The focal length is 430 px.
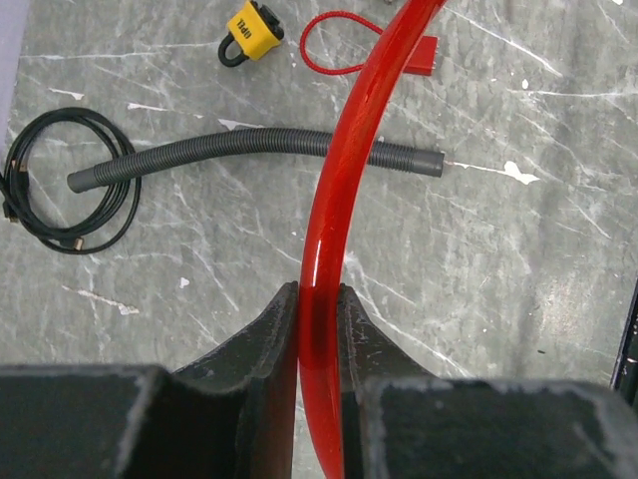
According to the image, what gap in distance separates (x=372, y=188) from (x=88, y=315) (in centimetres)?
35.8

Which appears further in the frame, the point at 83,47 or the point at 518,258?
the point at 83,47

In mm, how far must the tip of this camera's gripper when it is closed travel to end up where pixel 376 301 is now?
287

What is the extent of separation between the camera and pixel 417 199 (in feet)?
1.37

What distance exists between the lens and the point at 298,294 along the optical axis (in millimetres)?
132

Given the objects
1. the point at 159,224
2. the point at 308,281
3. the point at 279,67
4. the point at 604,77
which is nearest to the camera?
the point at 308,281

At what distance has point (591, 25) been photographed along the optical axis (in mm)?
380

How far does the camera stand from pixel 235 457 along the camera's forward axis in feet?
0.19

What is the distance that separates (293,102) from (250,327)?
38.1 centimetres

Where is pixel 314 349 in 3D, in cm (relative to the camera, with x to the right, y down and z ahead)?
(-0.1, 3.4, 13.2)

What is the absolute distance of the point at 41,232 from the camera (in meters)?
0.51

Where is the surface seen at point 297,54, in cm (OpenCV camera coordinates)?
(-2.2, -19.1, 44.7)

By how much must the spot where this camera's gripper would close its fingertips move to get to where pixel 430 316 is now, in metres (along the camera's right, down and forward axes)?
(0.108, 0.057, 0.266)

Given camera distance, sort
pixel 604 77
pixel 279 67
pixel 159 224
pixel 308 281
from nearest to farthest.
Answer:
pixel 308 281 < pixel 604 77 < pixel 279 67 < pixel 159 224

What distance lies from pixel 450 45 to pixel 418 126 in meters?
0.08

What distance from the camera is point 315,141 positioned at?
0.42 m

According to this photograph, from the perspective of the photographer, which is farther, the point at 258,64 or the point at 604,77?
the point at 258,64

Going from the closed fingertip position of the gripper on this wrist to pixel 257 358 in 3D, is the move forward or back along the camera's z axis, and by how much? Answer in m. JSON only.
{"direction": "back", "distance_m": 0.065}

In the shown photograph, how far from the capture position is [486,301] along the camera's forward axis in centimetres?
40.2

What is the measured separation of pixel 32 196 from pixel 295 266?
0.34 metres

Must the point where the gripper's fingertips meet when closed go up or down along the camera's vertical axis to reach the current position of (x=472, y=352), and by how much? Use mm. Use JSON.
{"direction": "down", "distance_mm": 90}

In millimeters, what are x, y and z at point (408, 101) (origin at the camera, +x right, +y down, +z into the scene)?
(88, -136, 420)

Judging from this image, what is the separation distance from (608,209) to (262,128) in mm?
336

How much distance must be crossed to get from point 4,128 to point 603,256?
674mm

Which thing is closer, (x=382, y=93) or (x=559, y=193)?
(x=382, y=93)

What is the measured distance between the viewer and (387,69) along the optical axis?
136 mm

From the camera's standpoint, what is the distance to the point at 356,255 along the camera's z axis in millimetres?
432
